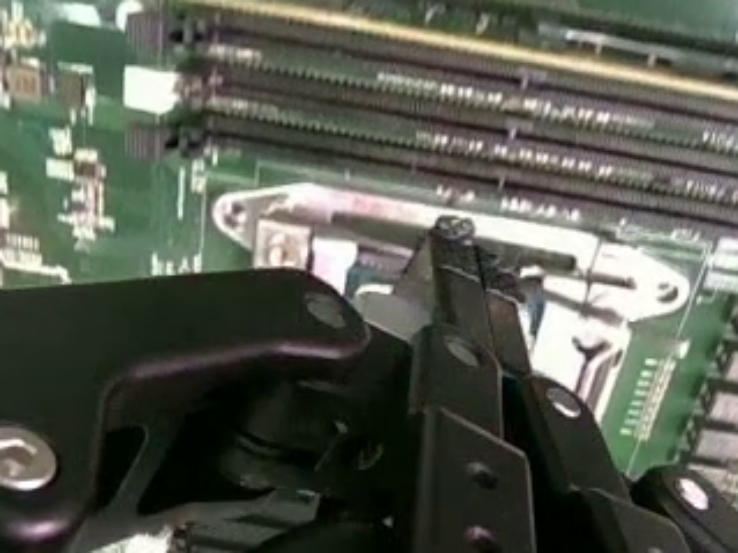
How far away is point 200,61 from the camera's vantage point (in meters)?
0.18

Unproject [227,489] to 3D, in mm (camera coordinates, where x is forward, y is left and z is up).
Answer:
(104, 16, -24)

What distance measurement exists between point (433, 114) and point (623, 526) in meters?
0.11

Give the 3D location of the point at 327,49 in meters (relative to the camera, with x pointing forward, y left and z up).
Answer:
(0.178, 0.008, 0.043)

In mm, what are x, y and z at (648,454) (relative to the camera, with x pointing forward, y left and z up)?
(216, -67, -43)

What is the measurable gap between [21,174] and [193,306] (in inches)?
4.57

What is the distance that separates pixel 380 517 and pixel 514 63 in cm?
10.9

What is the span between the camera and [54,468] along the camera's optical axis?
0.234ft

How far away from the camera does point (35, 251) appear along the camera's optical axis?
0.21 metres

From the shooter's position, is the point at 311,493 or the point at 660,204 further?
the point at 660,204

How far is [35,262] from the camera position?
8.20 inches

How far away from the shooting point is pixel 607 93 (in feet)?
0.58

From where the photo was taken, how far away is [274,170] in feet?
0.63

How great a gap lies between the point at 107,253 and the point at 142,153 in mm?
39

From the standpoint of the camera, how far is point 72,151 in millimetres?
196

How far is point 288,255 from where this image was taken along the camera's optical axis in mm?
197

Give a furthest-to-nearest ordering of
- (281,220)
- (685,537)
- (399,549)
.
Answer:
(281,220) → (685,537) → (399,549)

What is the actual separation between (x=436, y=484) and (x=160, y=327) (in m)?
0.03

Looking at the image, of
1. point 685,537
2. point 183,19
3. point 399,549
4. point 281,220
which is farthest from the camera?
point 281,220

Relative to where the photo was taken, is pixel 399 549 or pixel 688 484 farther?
pixel 688 484

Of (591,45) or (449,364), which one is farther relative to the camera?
(591,45)

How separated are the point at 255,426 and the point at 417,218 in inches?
3.76

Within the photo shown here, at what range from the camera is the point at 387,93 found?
0.18 m
